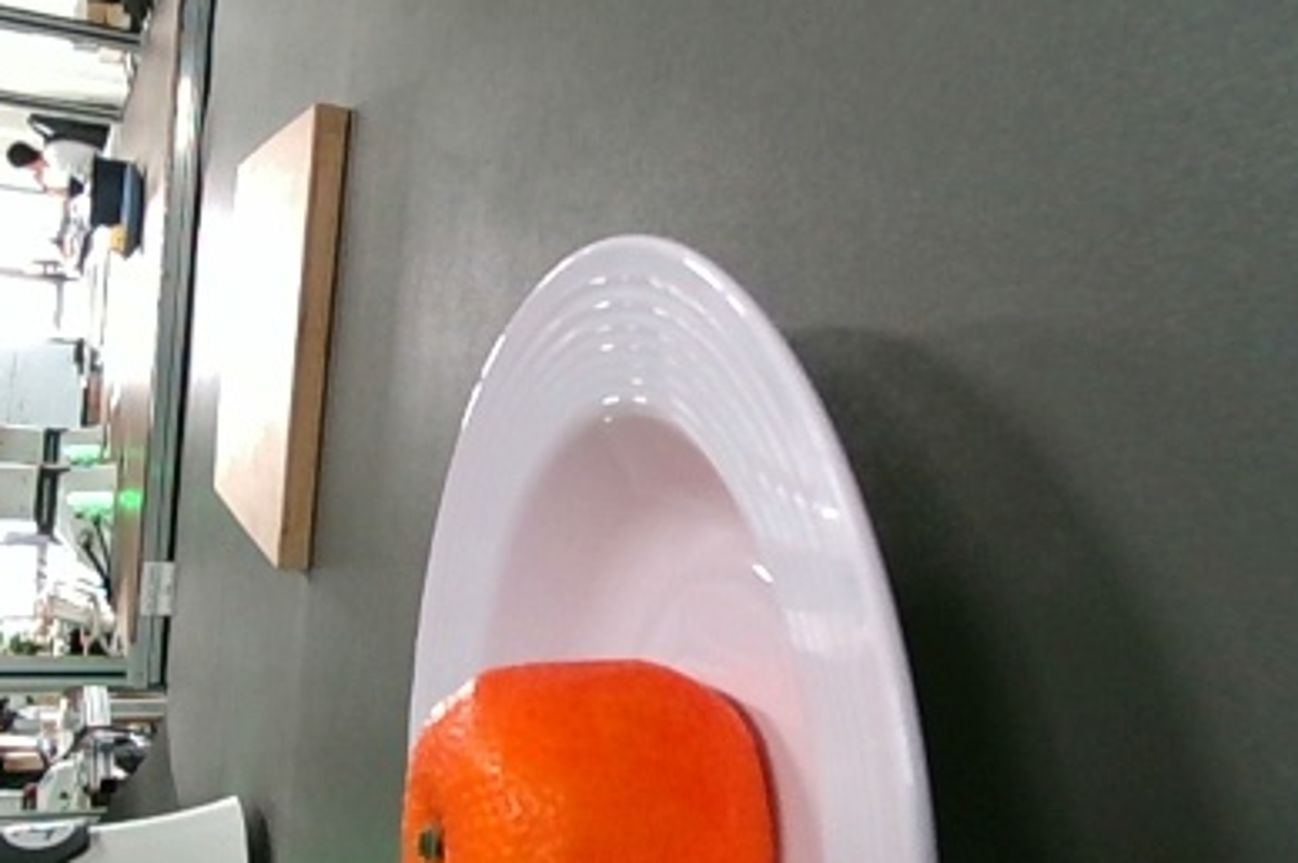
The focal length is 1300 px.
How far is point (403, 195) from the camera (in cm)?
53.4
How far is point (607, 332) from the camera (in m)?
0.241
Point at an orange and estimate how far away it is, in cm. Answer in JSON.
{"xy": [590, 847], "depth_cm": 20.7}
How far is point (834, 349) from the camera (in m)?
0.233
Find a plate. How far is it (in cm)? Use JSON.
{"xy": [650, 503], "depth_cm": 26.4}
